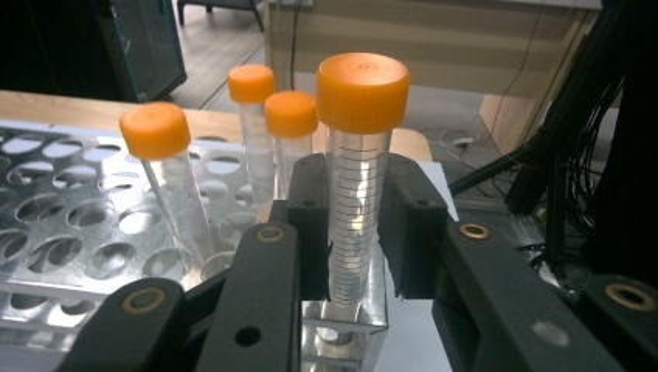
Q: In a horizontally mirrored copy of this shot, the orange-capped tube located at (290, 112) sits on which side of the orange cap located at (151, 123), right or left?
A: left
Q: If someone meant to list the orange-capped tube and the orange cap located at (151, 123) from right to left but mistakenly went left to right, which would they name first, the orange cap located at (151, 123) or the orange-capped tube?
A: the orange cap
